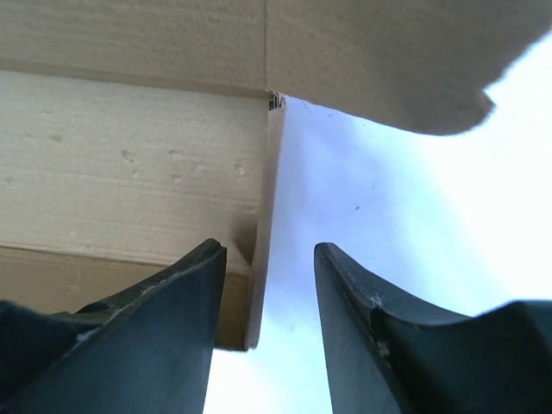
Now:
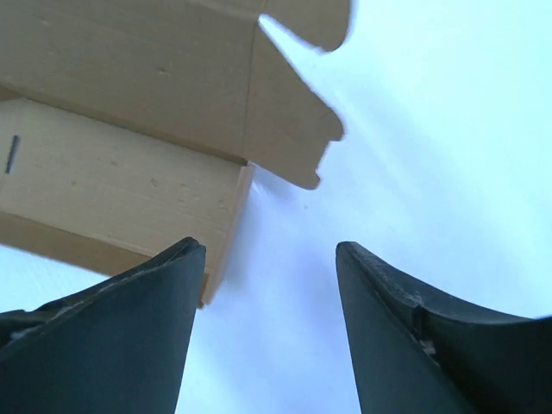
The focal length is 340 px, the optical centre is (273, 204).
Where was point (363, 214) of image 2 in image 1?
[452, 207]
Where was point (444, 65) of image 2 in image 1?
out of view
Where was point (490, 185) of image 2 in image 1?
out of view
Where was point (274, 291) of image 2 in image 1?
[306, 313]
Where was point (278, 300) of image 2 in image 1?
[311, 323]
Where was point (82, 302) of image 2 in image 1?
on the gripper
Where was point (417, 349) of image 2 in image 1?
on the gripper
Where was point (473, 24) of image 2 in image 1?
out of view
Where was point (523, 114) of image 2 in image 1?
out of view
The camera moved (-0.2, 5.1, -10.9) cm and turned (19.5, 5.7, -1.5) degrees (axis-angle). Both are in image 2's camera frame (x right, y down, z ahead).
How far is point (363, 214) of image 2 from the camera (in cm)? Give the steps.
Match in image 1: (452, 207)
Lens distortion: small
Corrected for the turn = (452, 207) rotated by (-19.5, -5.7, 1.5) degrees = (419, 329)
Parallax in y = 329 - 214 = 115 px
Pixels from centre = 329 - 204 = 125 px
Depth = (focal length * move down - pixels from centre * move ahead) / parallax = (340 * 5.1 - 125 * (-10.9)) / 115 = (1734 - (-1362.5)) / 115 = 3096.5 / 115 = 26.9 cm
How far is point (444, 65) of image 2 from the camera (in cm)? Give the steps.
Match in image 1: out of view, so can't triangulate
Depth by eye: about 27.0 cm
